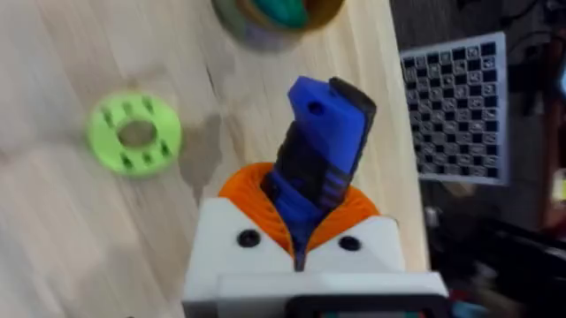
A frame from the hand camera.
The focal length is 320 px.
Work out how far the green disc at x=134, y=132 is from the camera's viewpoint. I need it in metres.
About 0.347 m
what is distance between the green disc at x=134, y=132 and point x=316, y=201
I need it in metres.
About 0.265 m
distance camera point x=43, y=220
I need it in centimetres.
About 31.7 cm
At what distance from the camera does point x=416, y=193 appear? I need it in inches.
About 23.6 in
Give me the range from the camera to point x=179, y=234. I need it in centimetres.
About 38.7 cm
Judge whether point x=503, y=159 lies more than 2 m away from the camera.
No
